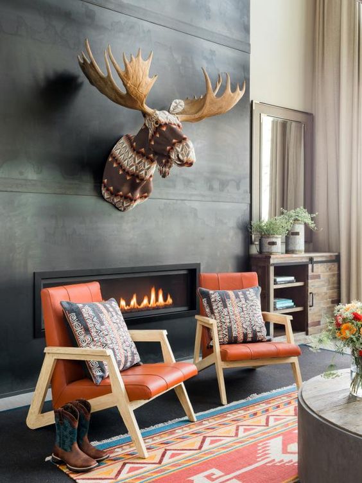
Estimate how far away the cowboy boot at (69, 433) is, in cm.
247.7
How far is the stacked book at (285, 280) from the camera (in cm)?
480.9
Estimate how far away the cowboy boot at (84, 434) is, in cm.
252.3
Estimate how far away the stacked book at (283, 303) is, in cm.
483.6
